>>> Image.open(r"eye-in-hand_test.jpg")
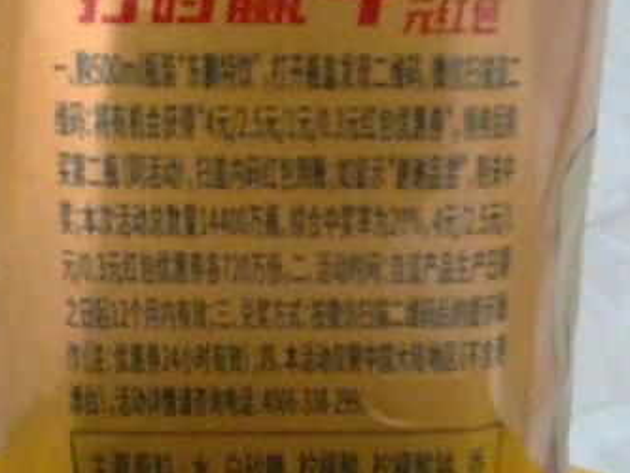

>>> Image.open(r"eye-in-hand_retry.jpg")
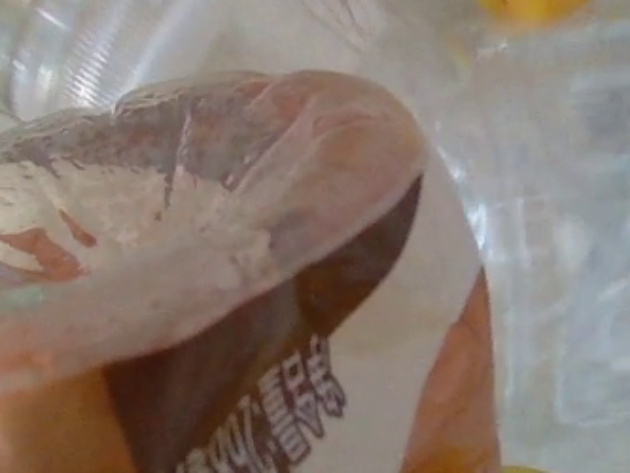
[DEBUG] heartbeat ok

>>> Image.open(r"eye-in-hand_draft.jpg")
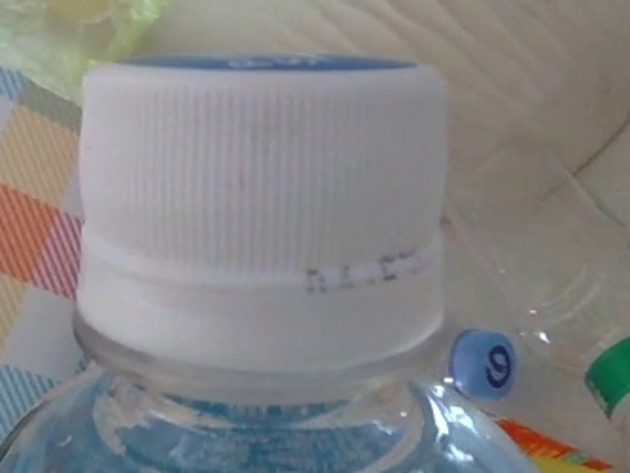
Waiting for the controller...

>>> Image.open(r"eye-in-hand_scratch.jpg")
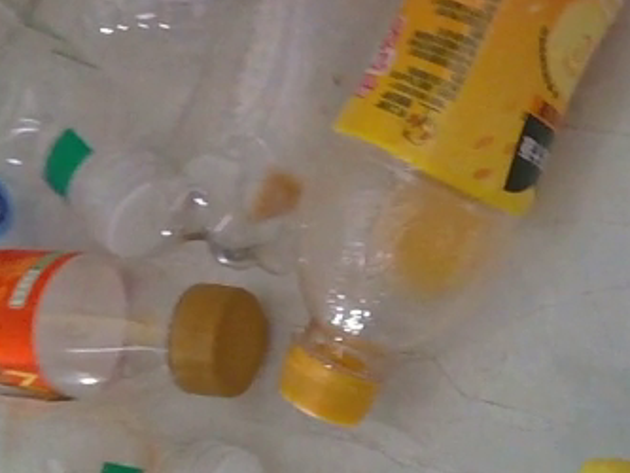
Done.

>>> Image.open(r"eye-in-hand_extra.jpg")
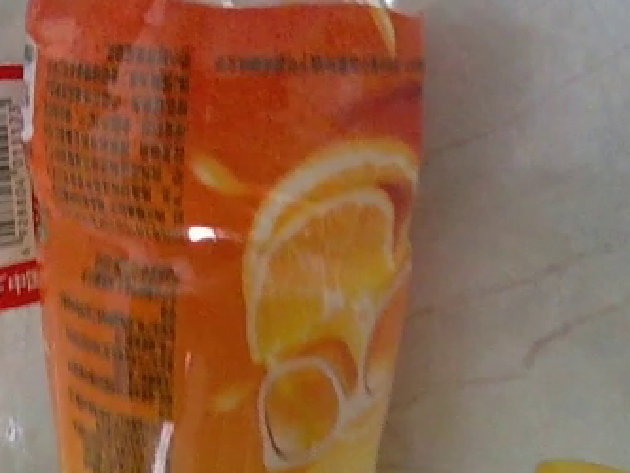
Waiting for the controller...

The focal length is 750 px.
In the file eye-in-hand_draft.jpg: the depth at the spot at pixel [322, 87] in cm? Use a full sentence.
The spot at pixel [322, 87] appears at a camera distance of 6.4 centimeters.
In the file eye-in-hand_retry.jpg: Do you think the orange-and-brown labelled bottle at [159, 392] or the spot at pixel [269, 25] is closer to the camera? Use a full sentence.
Of the orange-and-brown labelled bottle at [159, 392] and the spot at pixel [269, 25], the camera is closer to the orange-and-brown labelled bottle at [159, 392].
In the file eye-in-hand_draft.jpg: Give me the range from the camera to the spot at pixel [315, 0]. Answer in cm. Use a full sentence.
The spot at pixel [315, 0] appears at a camera distance of 28.4 centimeters.
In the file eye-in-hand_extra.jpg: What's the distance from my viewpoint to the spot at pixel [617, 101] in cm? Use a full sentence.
The camera depth at the spot at pixel [617, 101] is 12.3 centimeters.
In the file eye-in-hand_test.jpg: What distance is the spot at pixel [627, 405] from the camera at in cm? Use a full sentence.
Seen from the camera, the spot at pixel [627, 405] lies at a depth of 26.6 centimeters.
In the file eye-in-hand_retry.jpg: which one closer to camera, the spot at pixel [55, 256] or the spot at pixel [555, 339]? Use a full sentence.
Of the spot at pixel [55, 256] and the spot at pixel [555, 339], the one in front from the camera's view is the spot at pixel [55, 256].
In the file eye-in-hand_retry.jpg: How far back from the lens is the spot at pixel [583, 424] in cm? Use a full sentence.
Relative to the camera, the spot at pixel [583, 424] sits at a depth of 15.5 centimeters.
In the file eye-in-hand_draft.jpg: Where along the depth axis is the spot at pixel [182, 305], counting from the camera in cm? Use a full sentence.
The camera depth at the spot at pixel [182, 305] is 6.8 centimeters.
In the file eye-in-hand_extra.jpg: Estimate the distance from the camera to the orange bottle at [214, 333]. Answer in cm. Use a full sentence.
The orange bottle at [214, 333] lies at roughly 9.6 centimeters from the camera.
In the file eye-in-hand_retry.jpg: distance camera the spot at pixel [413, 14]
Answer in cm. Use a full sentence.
The spot at pixel [413, 14] has a depth from the camera of 14.6 centimeters.
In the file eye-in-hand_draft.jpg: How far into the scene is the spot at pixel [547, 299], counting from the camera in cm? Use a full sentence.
From the look of it, the spot at pixel [547, 299] is 36.4 centimeters from the camera.
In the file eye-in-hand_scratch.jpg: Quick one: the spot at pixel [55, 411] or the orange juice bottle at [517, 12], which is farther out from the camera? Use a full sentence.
Between the orange juice bottle at [517, 12] and the spot at pixel [55, 411], the object deeper in the scene is the spot at pixel [55, 411].
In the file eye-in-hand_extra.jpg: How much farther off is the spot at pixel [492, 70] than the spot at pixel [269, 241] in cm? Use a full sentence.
How much farther the spot at pixel [492, 70] is than the spot at pixel [269, 241] from the camera: 3.7 centimeters.
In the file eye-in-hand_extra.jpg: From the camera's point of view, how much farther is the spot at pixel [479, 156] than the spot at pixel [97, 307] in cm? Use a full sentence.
Taking the spot at pixel [97, 307] as the reference, the spot at pixel [479, 156] is farther away by 3.5 centimeters.
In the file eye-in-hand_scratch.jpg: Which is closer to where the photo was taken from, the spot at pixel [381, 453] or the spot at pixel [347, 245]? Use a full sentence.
Comparing the spot at pixel [381, 453] with the spot at pixel [347, 245], the nearer to the camera is the spot at pixel [347, 245].
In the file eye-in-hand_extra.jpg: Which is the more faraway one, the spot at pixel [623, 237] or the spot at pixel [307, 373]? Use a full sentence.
Of the two, the spot at pixel [623, 237] and the spot at pixel [307, 373], the farther is the spot at pixel [623, 237].
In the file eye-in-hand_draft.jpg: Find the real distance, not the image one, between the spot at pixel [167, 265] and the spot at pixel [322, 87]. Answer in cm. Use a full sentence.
The estimated distance from the spot at pixel [322, 87] to the spot at pixel [167, 265] is 2.1 centimeters.
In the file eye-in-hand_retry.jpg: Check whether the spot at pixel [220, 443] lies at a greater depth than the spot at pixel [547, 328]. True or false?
False.
